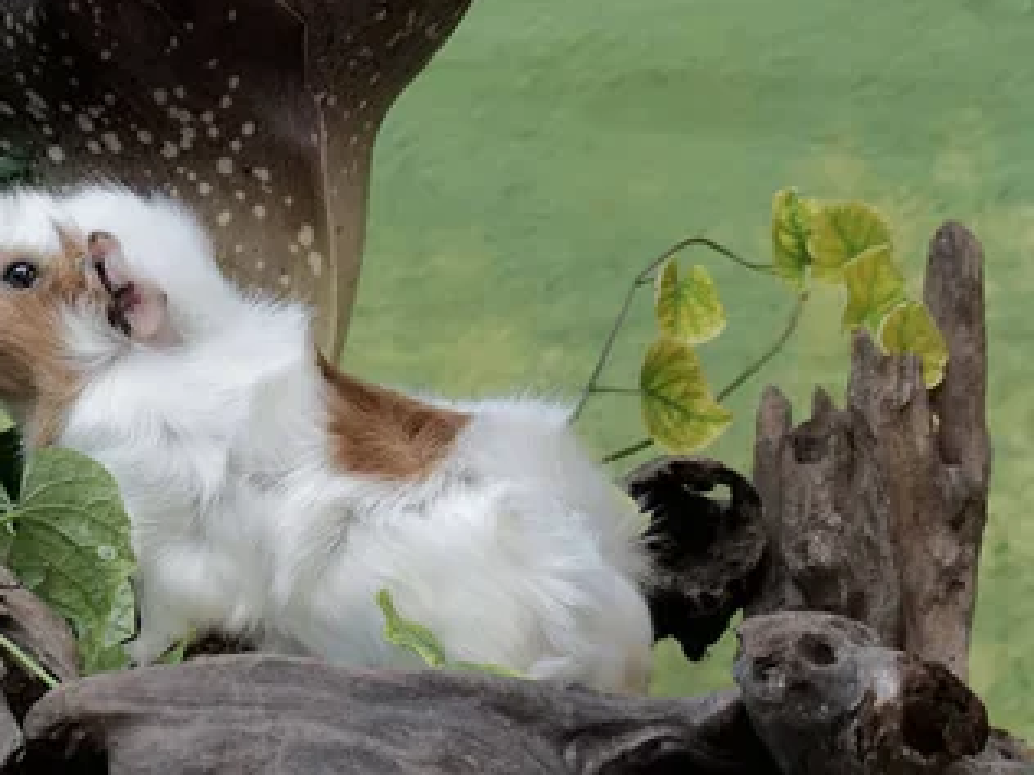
the rotting wood log at (888, 482) width, estimated: 0.07 m
the rotting wood log at (888, 482) camera depth: 1.22 m
